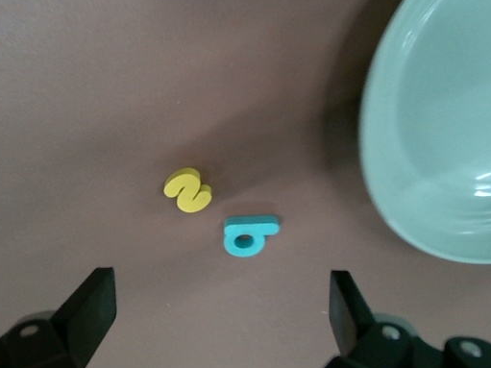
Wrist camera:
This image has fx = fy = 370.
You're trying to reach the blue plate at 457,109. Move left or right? Right, I think.
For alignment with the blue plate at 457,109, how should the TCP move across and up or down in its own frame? Go 122mm right and 74mm up.
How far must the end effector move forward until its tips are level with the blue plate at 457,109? About 41mm.
